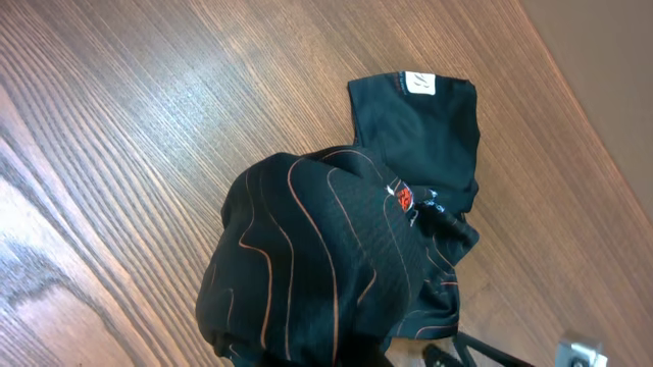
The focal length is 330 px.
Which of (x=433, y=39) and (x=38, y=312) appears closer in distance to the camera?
(x=38, y=312)

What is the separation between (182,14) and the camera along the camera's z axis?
0.321 m

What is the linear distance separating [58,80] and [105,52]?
4.5 centimetres

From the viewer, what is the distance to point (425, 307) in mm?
357

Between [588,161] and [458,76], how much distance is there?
237 millimetres

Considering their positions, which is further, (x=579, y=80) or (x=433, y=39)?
(x=579, y=80)

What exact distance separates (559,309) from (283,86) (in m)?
0.449

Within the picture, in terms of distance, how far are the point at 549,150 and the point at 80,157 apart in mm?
543

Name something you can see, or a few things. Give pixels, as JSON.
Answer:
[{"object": "T-shirt", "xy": [327, 245]}]

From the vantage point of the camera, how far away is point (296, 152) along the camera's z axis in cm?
34.3

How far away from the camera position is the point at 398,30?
1.291ft

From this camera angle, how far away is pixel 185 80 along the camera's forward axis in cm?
31.6

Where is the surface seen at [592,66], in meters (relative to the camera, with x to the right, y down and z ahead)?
(0.367, -0.163, 0.452)

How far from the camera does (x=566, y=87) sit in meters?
0.466

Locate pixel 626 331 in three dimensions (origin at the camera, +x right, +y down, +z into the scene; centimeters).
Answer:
(42.2, 20.8, 46.2)

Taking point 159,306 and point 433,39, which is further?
point 433,39

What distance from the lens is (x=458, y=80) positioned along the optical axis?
405 millimetres

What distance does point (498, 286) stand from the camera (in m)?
0.404
